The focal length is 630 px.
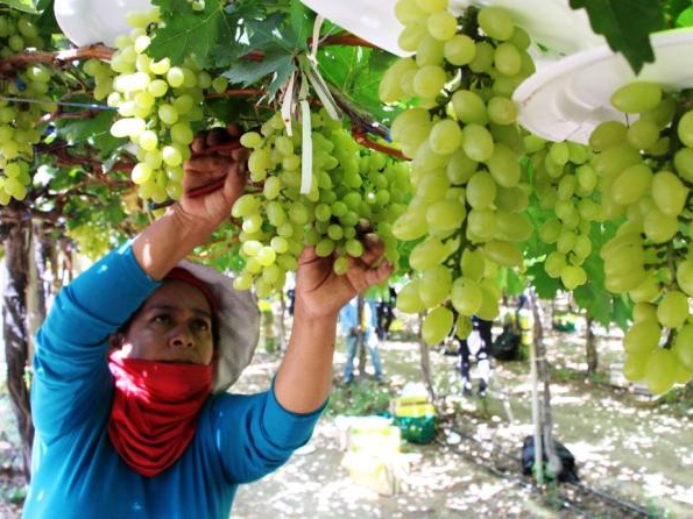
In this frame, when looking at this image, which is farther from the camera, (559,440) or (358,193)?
(559,440)

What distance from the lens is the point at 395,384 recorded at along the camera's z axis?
10627 millimetres

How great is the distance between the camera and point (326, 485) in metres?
6.67

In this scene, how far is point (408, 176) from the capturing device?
4.19ft

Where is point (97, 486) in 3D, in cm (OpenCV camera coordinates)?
(-66, 61, 171)

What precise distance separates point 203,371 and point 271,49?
1.24 meters

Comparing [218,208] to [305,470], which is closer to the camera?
[218,208]

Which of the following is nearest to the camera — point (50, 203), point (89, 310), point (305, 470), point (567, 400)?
point (89, 310)

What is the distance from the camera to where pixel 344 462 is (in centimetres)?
680

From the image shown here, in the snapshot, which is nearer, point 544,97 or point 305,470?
point 544,97

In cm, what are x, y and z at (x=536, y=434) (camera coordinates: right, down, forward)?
(191, 176, 620)

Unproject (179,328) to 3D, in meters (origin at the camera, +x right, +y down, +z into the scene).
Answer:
(-0.50, 0.21, 1.93)

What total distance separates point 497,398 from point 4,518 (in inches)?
266

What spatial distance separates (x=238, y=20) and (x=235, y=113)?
202mm

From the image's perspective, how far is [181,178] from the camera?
1.01m

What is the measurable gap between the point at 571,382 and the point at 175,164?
1058cm

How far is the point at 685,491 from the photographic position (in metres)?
6.10

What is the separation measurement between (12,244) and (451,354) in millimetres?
8791

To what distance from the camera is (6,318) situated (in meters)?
4.10

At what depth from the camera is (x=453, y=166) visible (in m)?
0.51

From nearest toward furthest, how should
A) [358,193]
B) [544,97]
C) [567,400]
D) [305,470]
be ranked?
[544,97]
[358,193]
[305,470]
[567,400]

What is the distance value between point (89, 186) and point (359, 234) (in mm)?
2531

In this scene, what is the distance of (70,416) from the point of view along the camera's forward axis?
1713 mm
